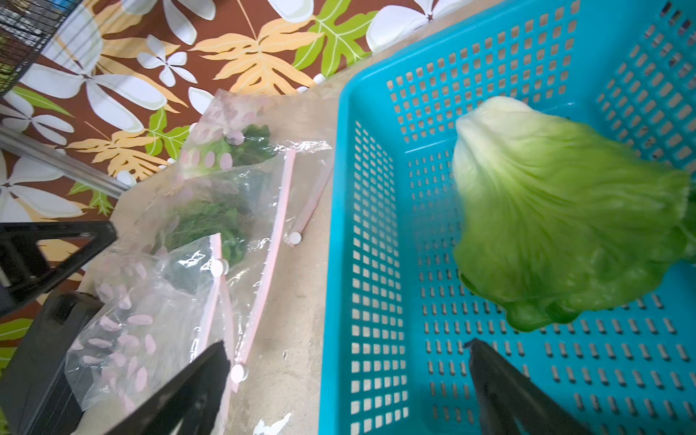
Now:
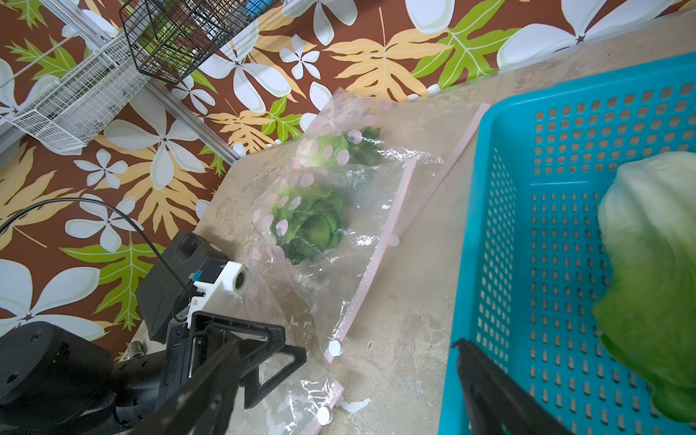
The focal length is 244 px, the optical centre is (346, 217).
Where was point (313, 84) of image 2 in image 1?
[191, 89]
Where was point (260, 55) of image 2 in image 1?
[113, 63]
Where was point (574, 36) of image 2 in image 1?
[424, 15]
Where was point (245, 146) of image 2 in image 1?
[132, 173]
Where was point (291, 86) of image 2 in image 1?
[166, 95]
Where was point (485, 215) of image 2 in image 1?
[351, 188]
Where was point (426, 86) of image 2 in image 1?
[311, 77]
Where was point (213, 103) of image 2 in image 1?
[71, 130]
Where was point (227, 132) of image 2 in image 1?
[103, 161]
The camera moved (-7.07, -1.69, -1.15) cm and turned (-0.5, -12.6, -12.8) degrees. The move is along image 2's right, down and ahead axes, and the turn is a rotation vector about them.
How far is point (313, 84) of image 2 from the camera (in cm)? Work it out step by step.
Same point in image 1: (191, 89)
Lens distortion: small, but non-square pixels can throw off triangulation
Estimated depth ≈ 60.1 cm
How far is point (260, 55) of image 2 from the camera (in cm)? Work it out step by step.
Same point in image 1: (113, 63)
Lens distortion: small, but non-square pixels can throw off triangulation
Estimated depth ≈ 57.5 cm
